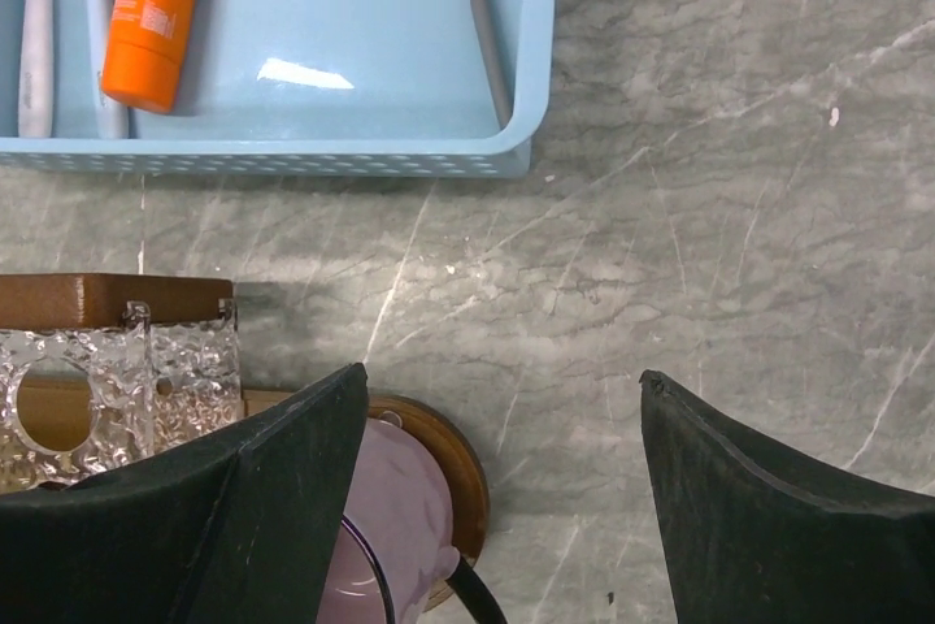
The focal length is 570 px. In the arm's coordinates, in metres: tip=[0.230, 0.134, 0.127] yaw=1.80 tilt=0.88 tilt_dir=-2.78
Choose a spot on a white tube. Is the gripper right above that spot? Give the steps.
White tube: pixel (112, 113)
Going straight down, the gripper lands at: (549, 348)
Error right in the picture ≈ -0.217 m
Error up in the picture ≈ 0.116 m
Picture right, in the arm's axes = (cos(yaw), sin(yaw)) = (cos(1.80), sin(1.80)) = (-0.227, 0.974)
Picture up, in the arm's axes = (-sin(yaw), cos(yaw)) = (-0.974, -0.227)
Move = error right × picture right + error up × picture up = -0.217 × (-0.227, 0.974) + 0.116 × (-0.974, -0.227) = (-0.064, -0.238) m
Target = tip + move = (0.230, 0.134) + (-0.064, -0.238) = (0.166, -0.104) m
Distance to move = √((-0.064)² + (-0.238)²) = 0.246 m
Lined up (within 0.02 m)? 0.246 ≥ 0.02, so no
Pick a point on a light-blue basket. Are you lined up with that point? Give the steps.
Light-blue basket: pixel (265, 120)
Going straight down, the gripper lands at: (549, 348)
Error right in the picture ≈ -0.140 m
Error up in the picture ≈ 0.112 m
Picture right, in the arm's axes = (cos(yaw), sin(yaw)) = (cos(1.80), sin(1.80)) = (-0.227, 0.974)
Picture up, in the arm's axes = (-sin(yaw), cos(yaw)) = (-0.974, -0.227)
Move = error right × picture right + error up × picture up = -0.140 × (-0.227, 0.974) + 0.112 × (-0.974, -0.227) = (-0.077, -0.162) m
Target = tip + move = (0.230, 0.134) + (-0.077, -0.162) = (0.153, -0.028) m
Distance to move = √((-0.077)² + (-0.162)²) = 0.179 m
Lined up (within 0.02 m)? 0.179 ≥ 0.02, so no
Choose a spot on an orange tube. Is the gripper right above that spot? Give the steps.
Orange tube: pixel (142, 52)
Going straight down, the gripper lands at: (549, 348)
Error right in the picture ≈ -0.184 m
Error up in the picture ≈ 0.136 m
Picture right, in the arm's axes = (cos(yaw), sin(yaw)) = (cos(1.80), sin(1.80)) = (-0.227, 0.974)
Picture up, in the arm's axes = (-sin(yaw), cos(yaw)) = (-0.974, -0.227)
Move = error right × picture right + error up × picture up = -0.184 × (-0.227, 0.974) + 0.136 × (-0.974, -0.227) = (-0.091, -0.210) m
Target = tip + move = (0.230, 0.134) + (-0.091, -0.210) = (0.139, -0.076) m
Distance to move = √((-0.091)² + (-0.210)²) = 0.229 m
Lined up (within 0.02 m)? 0.229 ≥ 0.02, so no
